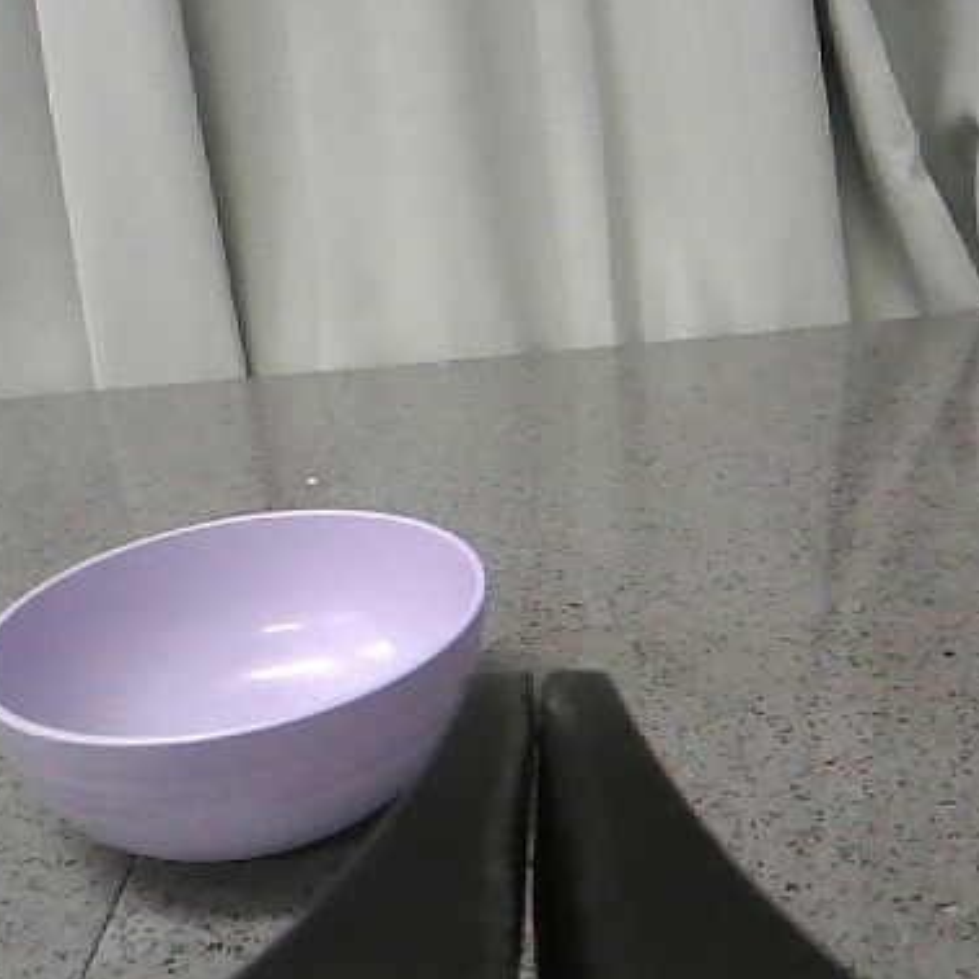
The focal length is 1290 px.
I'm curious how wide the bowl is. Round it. 4 inches
